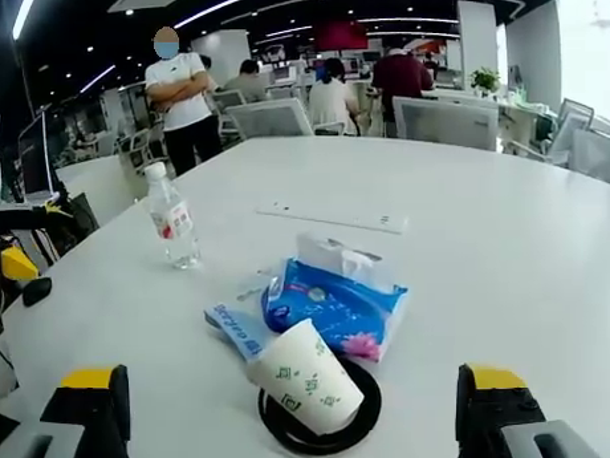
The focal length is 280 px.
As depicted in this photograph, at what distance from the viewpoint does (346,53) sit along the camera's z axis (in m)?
2.94

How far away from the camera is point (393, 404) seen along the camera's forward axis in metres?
0.22

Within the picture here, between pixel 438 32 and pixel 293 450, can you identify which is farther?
pixel 438 32

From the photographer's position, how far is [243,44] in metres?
4.69

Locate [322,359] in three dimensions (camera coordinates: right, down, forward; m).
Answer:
(0.015, 0.101, 0.202)

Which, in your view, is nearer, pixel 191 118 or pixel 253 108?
pixel 253 108

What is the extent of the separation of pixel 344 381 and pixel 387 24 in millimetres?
6092

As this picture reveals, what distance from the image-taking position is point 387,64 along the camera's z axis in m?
2.18

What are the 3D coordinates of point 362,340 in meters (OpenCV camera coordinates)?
(0.056, 0.105, 0.248)

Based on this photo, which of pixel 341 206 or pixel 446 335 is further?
pixel 341 206

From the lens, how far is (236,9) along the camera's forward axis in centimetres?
404.3

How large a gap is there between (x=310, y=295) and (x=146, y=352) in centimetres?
23.0

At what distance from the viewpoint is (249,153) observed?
3.334 feet

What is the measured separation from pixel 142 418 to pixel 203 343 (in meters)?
0.13

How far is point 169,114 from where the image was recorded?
1762mm

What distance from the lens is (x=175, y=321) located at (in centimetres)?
34.3

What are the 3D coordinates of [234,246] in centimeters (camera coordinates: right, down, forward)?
(-12.5, 3.0, 48.7)

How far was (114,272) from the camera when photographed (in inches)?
17.99

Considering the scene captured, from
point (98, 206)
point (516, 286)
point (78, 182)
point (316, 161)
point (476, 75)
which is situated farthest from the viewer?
point (476, 75)

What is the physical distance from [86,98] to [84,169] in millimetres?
3848

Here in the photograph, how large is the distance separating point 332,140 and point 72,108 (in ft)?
18.67

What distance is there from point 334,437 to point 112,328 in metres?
0.35

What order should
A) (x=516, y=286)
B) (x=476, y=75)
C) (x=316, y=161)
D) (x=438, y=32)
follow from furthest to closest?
(x=438, y=32) > (x=476, y=75) > (x=316, y=161) > (x=516, y=286)
